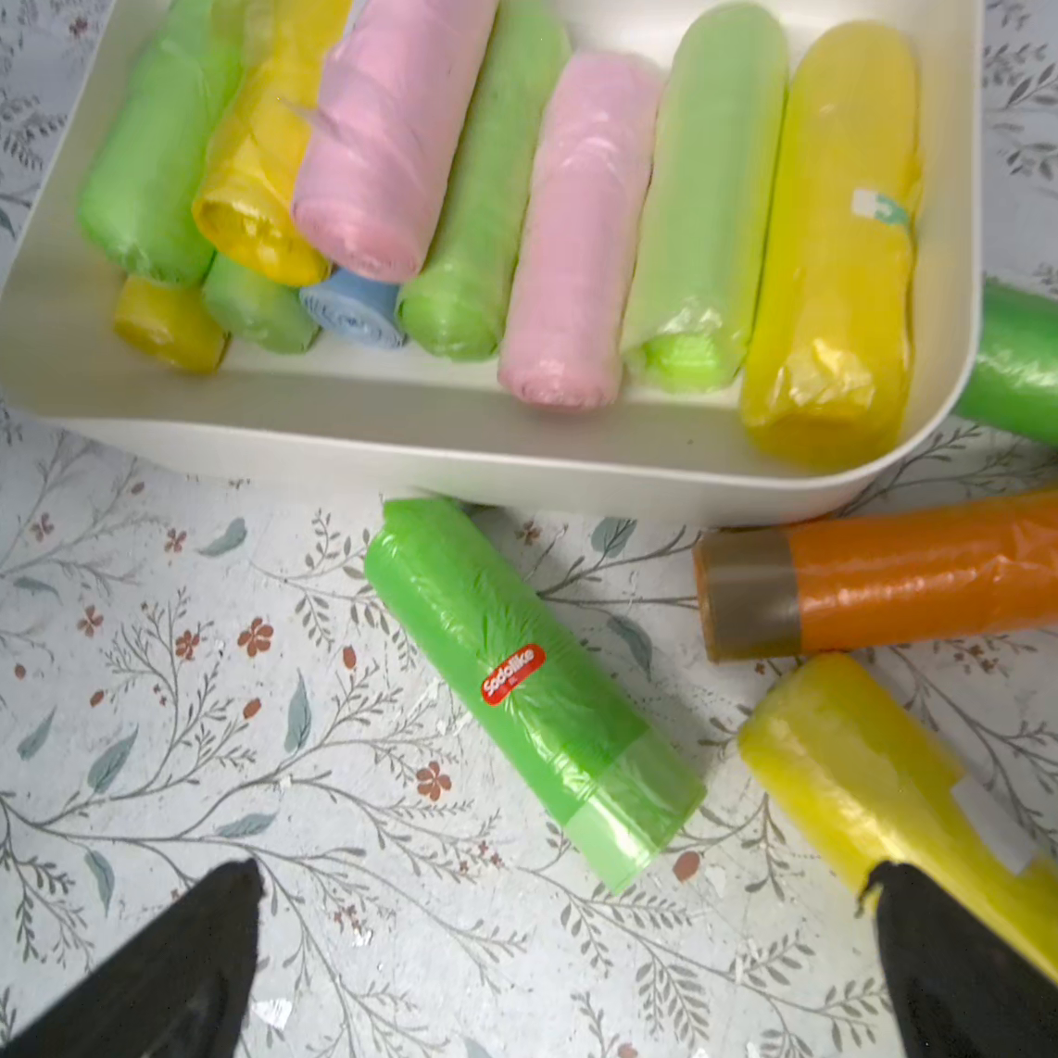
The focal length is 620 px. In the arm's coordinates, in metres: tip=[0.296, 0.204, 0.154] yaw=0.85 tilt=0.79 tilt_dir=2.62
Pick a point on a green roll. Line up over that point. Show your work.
Green roll: pixel (615, 789)
Where the gripper would land: (641, 829)
Error right in the picture ≈ -0.008 m
Error up in the picture ≈ 0.010 m
Picture right, in the arm's axes = (cos(yaw), sin(yaw)) = (cos(0.85), sin(0.85)) = (0.660, 0.751)
Picture up, in the arm's axes = (-sin(yaw), cos(yaw)) = (-0.751, 0.660)
Move = error right * picture right + error up * picture up = -0.008 * (0.660, 0.751) + 0.010 * (-0.751, 0.660) = (-0.013, 0.001) m
New position = tip + move = (0.296, 0.204) + (-0.013, 0.001) = (0.283, 0.205) m
Length of the move = sqrt((-0.013)^2 + 0.001^2) = 0.013 m
Lined up to begin with (within 0.02 m)? 0.013 < 0.02, so yes
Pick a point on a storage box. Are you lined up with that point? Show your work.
Storage box: pixel (399, 422)
Where the gripper would land: (641, 829)
Error right in the picture ≈ -0.112 m
Error up in the picture ≈ 0.158 m
Picture right, in the arm's axes = (cos(yaw), sin(yaw)) = (cos(0.85), sin(0.85)) = (0.660, 0.751)
Picture up, in the arm's axes = (-sin(yaw), cos(yaw)) = (-0.751, 0.660)
Move = error right * picture right + error up * picture up = -0.112 * (0.660, 0.751) + 0.158 * (-0.751, 0.660) = (-0.193, 0.020) m
New position = tip + move = (0.296, 0.204) + (-0.193, 0.020) = (0.103, 0.224) m
Length of the move = sqrt((-0.193)^2 + 0.020^2) = 0.194 m
Lined up (within 0.02 m)? 0.194 >= 0.02, so no
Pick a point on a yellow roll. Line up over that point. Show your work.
Yellow roll: pixel (869, 785)
Where the gripper would land: (641, 829)
Error right in the picture ≈ 0.067 m
Error up in the picture ≈ 0.013 m
Picture right, in the arm's axes = (cos(yaw), sin(yaw)) = (cos(0.85), sin(0.85)) = (0.660, 0.751)
Picture up, in the arm's axes = (-sin(yaw), cos(yaw)) = (-0.751, 0.660)
Move = error right * picture right + error up * picture up = 0.067 * (0.660, 0.751) + 0.013 * (-0.751, 0.660) = (0.034, 0.059) m
New position = tip + move = (0.296, 0.204) + (0.034, 0.059) = (0.330, 0.263) m
Length of the move = sqrt(0.034^2 + 0.059^2) = 0.068 m
Lined up to begin with (within 0.02 m)? 0.068 >= 0.02, so no
